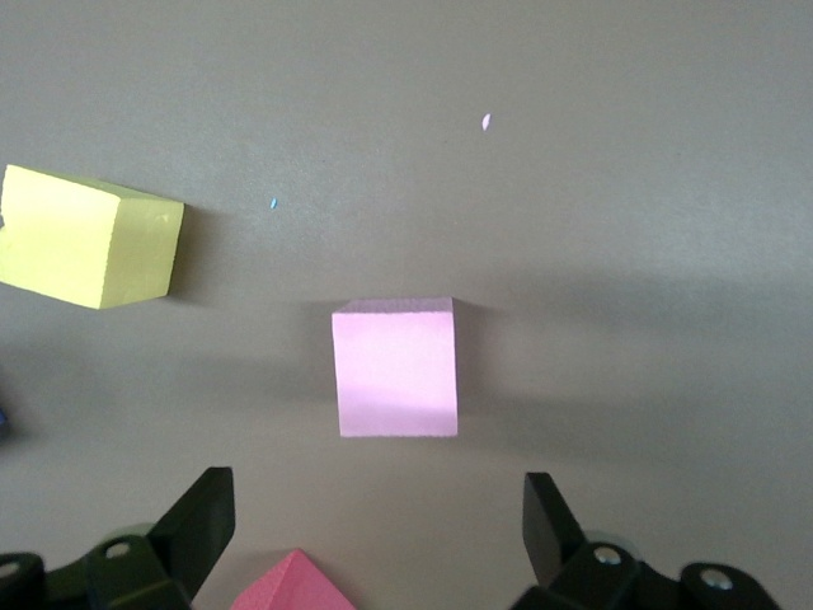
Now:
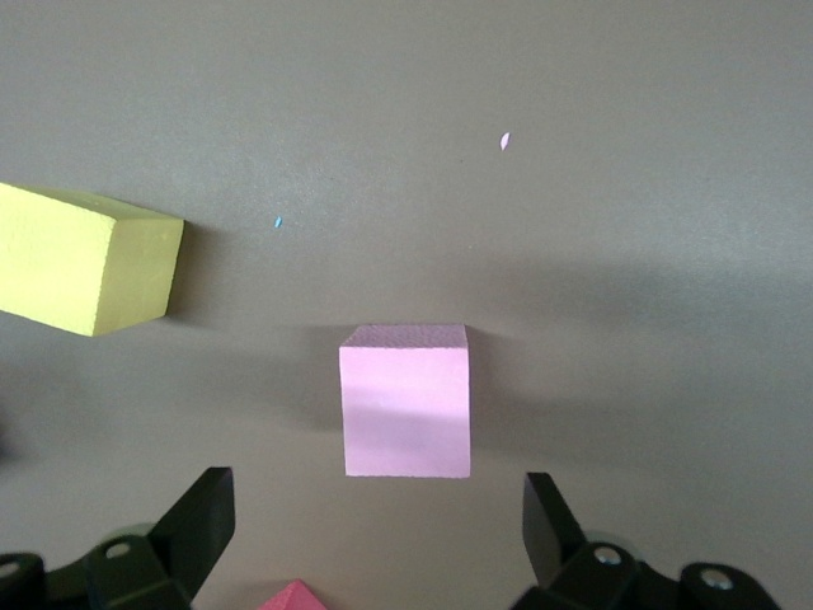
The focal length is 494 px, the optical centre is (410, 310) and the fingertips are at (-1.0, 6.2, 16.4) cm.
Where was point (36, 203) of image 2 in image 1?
[45, 184]
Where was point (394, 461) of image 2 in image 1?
[385, 421]
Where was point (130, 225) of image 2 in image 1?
[133, 204]
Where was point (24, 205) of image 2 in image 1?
[34, 185]
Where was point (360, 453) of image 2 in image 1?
[353, 412]
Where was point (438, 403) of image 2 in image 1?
[426, 364]
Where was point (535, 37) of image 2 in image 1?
[513, 25]
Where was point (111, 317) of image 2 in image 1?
[117, 291]
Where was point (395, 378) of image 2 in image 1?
[385, 341]
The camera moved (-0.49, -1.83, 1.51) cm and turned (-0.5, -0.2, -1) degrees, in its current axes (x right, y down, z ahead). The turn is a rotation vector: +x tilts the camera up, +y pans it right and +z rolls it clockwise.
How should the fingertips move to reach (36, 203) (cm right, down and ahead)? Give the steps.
Match in image 1: (45, 184)
Lens distortion: small
Without the rotation = (45, 184) rotated by (0.5, 0.2, 1) degrees = (49, 173)
Shift in y = 173 - 203 = -30 px
Pixels from centre = 173 - 310 = -137 px
Depth = (focal length × move down - pixels from centre × move ahead) / shift = (494 × (-1.83) - (-137) × 1.51) / (-30) = (-904.02 - (-206.87)) / (-30) = -697.15 / (-30) = 23.2 cm
Right of the camera ≈ -17.8 cm
Down from the camera ≈ -5.1 cm
Offset = (right, down, depth) - fingertips = (-17.8, -5.1, 23.2) - (-1.0, 6.2, 16.4) = (-16.8, -11.3, 6.8) cm
If I closed now, would that point be between the fingertips? no
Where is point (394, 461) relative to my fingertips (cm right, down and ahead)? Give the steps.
Match in image 1: (385, 421)
Lens distortion: small
Without the rotation = (385, 421) rotated by (0.5, 0.2, 1) degrees = (385, 416)
Shift in y = 416 - 461 = -45 px
Pixels from centre = 416 - 310 = 106 px
Depth = (focal length × move down - pixels from centre × move ahead) / shift = (494 × (-1.83) - 106 × 1.51) / (-45) = (-904.02 - 160.06) / (-45) = -1064.08 / (-45) = 23.6 cm
Right of the camera = (x - centre x) × depth / focal length = (394 - 410) × 23.6 / 494 = -0.8 cm
Down from the camera = (y - centre y) × depth / focal length = (461 - 310) × 23.6 / 494 = 7.2 cm
Offset = (right, down, depth) - fingertips = (-0.8, 7.2, 23.6) - (-1.0, 6.2, 16.4) = (0.2, 1.0, 7.2) cm
If I closed now, would that point be between the fingertips? no
